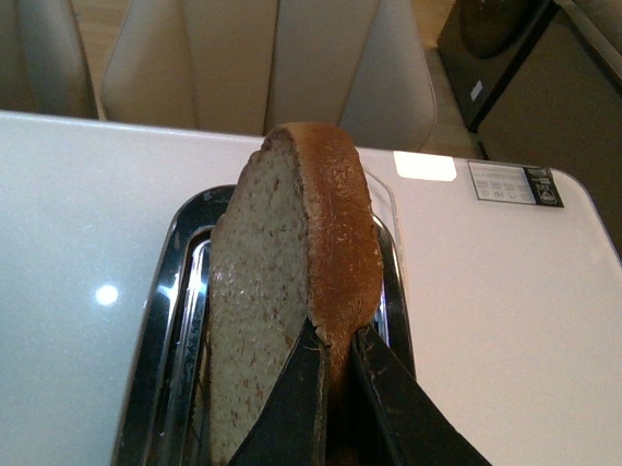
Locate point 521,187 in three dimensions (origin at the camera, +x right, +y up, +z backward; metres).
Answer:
(0.302, 0.066, -0.630)

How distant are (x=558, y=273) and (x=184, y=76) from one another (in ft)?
1.93

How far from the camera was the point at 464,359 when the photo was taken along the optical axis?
47.1 cm

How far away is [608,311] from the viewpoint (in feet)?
1.79

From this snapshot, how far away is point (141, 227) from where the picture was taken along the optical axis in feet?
1.58

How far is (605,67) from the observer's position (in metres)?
1.23

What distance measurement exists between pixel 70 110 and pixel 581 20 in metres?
1.39

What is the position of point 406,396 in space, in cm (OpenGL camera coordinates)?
(1.6, -2.7, -7.3)

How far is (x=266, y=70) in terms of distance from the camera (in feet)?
2.34

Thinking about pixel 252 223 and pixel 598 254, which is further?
pixel 598 254

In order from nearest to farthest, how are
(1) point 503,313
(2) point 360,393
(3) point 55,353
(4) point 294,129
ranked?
(2) point 360,393
(4) point 294,129
(3) point 55,353
(1) point 503,313

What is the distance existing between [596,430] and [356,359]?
19.90 inches

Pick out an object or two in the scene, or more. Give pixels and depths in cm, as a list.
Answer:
- small label (513, 181): 63.4 cm
- toaster (175, 291): 24.6 cm
- bread (289, 258): 11.3 cm

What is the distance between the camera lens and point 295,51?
2.283ft

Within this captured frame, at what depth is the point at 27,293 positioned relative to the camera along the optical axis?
0.42 meters

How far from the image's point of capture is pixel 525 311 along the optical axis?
20.47 inches

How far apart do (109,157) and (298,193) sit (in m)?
0.49

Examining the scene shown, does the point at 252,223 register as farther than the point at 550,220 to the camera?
No
